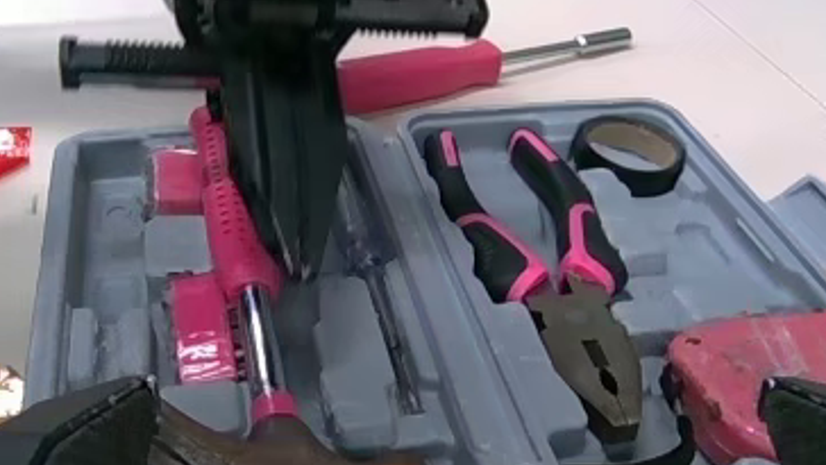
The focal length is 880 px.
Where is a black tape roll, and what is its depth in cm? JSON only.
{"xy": [607, 134], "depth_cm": 35.4}
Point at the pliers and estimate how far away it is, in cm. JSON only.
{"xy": [588, 343], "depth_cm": 26.3}
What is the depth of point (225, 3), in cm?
23.5
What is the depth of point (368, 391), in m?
0.249
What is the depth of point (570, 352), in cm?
26.1
